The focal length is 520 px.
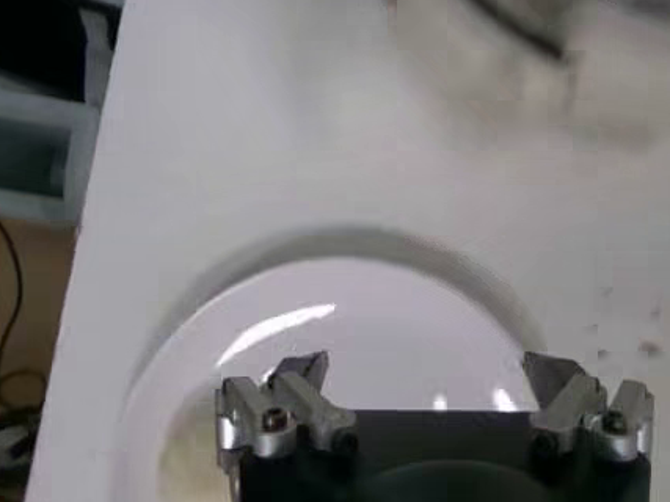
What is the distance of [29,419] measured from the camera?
0.996 m

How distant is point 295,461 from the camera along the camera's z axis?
14.7 centimetres

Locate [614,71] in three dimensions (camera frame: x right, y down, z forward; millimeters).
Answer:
(118, -76, 205)

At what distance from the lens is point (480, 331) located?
372 millimetres

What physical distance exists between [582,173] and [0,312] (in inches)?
48.17

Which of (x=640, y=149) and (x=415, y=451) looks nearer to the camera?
(x=415, y=451)

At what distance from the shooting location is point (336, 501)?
13.0 cm

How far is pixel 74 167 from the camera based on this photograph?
0.960 meters

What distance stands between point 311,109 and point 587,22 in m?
0.237

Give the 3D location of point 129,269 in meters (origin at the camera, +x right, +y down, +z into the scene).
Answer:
(-0.150, 0.013, 0.406)

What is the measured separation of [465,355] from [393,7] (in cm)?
27.2

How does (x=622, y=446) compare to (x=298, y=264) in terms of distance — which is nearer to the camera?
(x=622, y=446)

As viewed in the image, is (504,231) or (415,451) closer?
(415,451)

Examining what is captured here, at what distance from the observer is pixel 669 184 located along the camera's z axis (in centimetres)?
38.9

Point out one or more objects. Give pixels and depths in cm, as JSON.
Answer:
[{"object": "plate", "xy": [364, 319], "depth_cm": 38.4}]

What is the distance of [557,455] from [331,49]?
1.127 ft

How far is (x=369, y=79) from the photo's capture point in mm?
401

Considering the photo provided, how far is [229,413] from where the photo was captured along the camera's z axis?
0.572 feet
